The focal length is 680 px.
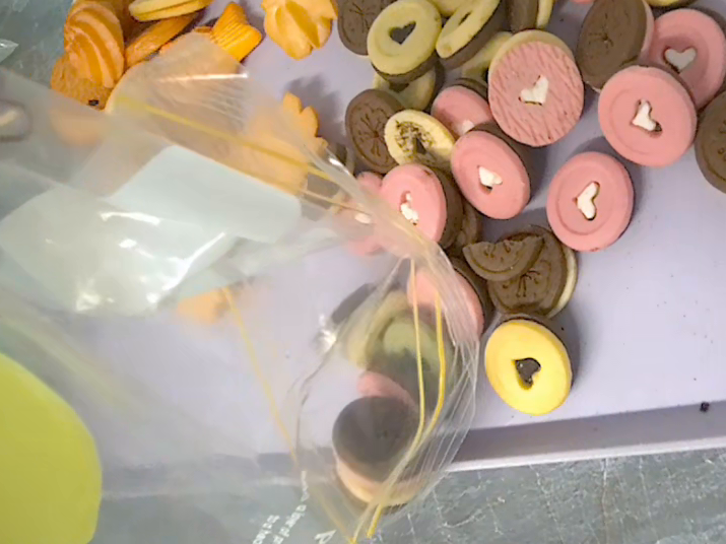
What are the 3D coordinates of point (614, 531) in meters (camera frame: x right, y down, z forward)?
(0.079, 0.077, 0.210)

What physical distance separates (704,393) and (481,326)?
0.078 m

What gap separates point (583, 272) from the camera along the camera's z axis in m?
0.219

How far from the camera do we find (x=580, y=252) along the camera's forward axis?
0.221 meters

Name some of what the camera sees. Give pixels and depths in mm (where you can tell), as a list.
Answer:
- ziploc bag (103, 215)
- cookies (553, 88): 212 mm

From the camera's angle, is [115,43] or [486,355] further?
[115,43]

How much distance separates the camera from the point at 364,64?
30.0 cm

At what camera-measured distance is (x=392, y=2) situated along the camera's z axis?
11.04 inches

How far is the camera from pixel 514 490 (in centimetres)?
23.8

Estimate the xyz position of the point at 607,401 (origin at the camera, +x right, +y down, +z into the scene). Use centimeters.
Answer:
(7.8, 3.9, 21.1)

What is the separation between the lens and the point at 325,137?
313 millimetres

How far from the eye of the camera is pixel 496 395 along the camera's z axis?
238mm

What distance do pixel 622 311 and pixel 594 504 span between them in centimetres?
6.0

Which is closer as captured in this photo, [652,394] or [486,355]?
[652,394]

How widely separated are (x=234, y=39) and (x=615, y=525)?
0.264 meters

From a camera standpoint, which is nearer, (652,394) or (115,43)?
(652,394)

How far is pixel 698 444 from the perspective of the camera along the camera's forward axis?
17.5 cm

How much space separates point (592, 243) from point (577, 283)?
0.017 metres
